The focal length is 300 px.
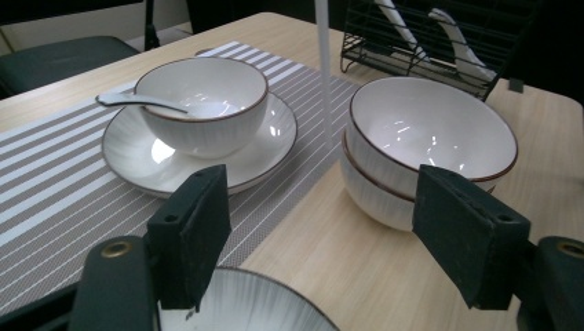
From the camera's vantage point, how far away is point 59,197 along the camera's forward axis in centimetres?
25.6

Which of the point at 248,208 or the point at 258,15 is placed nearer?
the point at 248,208

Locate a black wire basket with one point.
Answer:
(384, 42)

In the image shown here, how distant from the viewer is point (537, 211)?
0.278 meters

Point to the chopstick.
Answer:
(324,76)

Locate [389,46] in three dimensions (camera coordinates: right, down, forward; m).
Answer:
(0.151, -0.187, 0.466)

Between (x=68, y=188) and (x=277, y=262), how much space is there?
0.201 m

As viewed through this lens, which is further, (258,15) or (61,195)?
(258,15)

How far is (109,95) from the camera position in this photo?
0.707ft

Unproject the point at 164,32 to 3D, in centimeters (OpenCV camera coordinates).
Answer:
(-86.3, -89.6, 200.3)

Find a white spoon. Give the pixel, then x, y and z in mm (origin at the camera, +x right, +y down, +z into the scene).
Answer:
(130, 101), at (-120, -47, 220)

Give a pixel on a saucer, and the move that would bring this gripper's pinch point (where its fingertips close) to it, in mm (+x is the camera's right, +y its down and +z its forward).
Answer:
[138, 156], offset (-158, -16, 173)

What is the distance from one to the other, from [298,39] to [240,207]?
406mm

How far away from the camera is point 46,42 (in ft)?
4.172

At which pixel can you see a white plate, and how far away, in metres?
[266, 304], 0.173 metres

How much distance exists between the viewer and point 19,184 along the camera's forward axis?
26.4cm

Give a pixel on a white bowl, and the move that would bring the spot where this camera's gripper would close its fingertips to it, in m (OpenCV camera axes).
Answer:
(203,104), offset (-0.100, -0.069, 0.188)

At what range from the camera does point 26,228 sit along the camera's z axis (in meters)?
0.233

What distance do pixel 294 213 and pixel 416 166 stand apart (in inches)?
4.33

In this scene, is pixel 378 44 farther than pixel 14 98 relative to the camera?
Yes

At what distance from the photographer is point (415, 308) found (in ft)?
0.675

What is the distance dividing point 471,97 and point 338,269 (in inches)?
6.77

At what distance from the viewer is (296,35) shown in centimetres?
57.2
